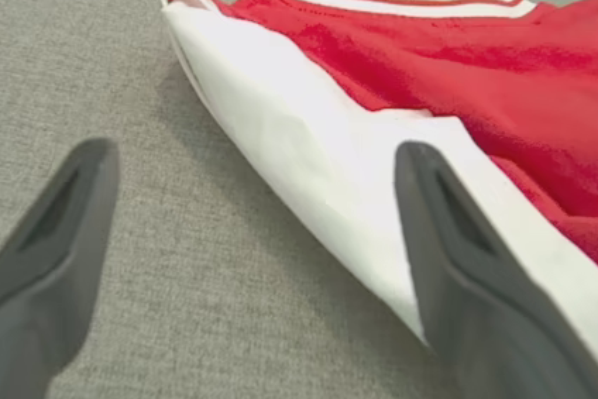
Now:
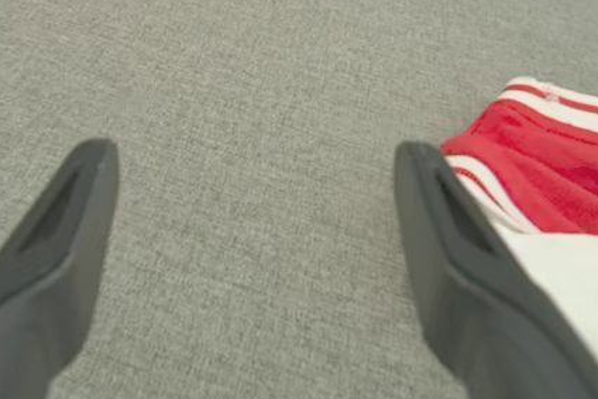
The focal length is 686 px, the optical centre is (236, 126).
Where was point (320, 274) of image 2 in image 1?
[145, 232]
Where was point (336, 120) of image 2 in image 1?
[166, 93]
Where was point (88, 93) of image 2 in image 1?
out of view
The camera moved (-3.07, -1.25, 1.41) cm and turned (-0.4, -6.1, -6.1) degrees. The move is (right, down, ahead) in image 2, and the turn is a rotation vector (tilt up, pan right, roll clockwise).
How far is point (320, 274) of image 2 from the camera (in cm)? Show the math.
Match in image 1: (145, 232)
Lens distortion: small
Without the rotation = (145, 232) rotated by (0.4, 6.1, 6.1) degrees = (208, 220)
Shift in x = 208 - 320 = -112 px
Pixels from centre = 208 - 236 = -28 px
Depth = (focal length * move right - pixels from centre * move ahead) / shift = (686 * (-3.07) - (-28) * 1.41) / (-112) = (-2106.02 - (-39.48)) / (-112) = -2066.54 / (-112) = 18.5 cm
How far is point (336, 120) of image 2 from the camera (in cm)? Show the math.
Match in image 1: (166, 93)
Lens distortion: small
Without the rotation = (166, 93) rotated by (0.4, 6.1, 6.1) degrees = (243, 85)
Shift in x = 243 - 336 = -93 px
Pixels from centre = 243 - 236 = 7 px
Depth = (focal length * move right - pixels from centre * move ahead) / shift = (686 * (-3.07) - 7 * 1.41) / (-93) = (-2106.02 - 9.87) / (-93) = -2115.89 / (-93) = 22.8 cm
